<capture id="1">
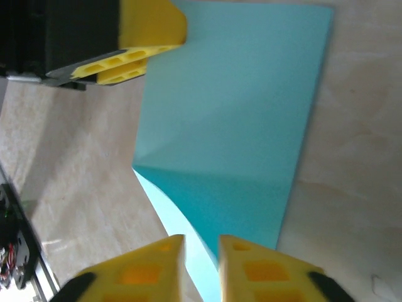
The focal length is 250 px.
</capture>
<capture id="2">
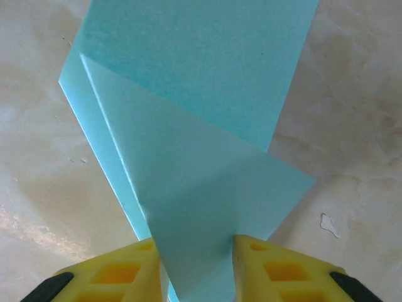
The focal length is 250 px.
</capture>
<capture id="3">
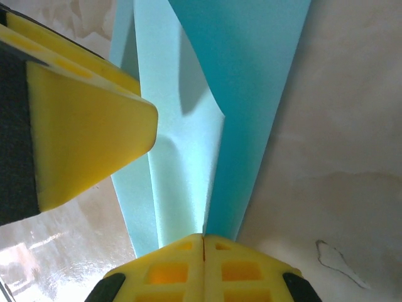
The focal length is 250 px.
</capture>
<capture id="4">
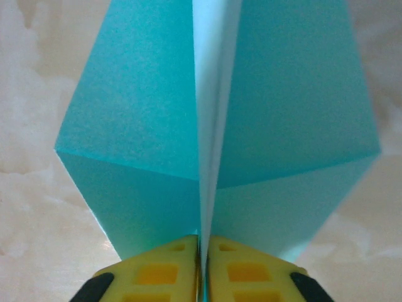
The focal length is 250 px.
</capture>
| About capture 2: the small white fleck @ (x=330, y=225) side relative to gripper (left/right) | Right |
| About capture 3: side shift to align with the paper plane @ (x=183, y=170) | Left by 8 mm |
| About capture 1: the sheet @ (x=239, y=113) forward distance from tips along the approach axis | 65 mm |
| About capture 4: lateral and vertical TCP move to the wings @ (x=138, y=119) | Left by 20 mm; up by 48 mm |
